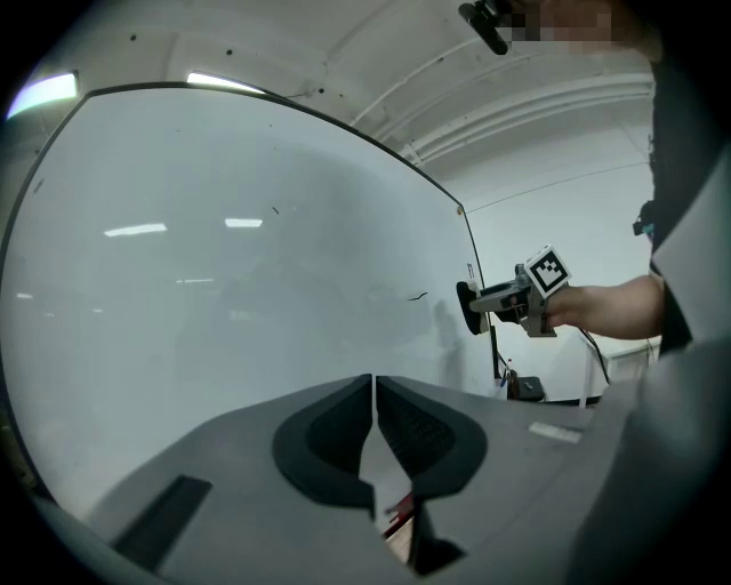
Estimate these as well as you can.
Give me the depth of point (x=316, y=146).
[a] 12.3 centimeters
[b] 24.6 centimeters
b

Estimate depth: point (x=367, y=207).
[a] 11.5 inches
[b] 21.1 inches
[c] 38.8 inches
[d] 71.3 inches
a

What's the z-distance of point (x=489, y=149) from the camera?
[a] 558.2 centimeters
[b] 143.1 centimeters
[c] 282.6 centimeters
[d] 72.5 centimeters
b

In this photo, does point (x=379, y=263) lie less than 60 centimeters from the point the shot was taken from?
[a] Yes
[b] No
a

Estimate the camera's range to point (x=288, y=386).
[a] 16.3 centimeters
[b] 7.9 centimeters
a

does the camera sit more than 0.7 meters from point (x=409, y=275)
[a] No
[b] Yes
a

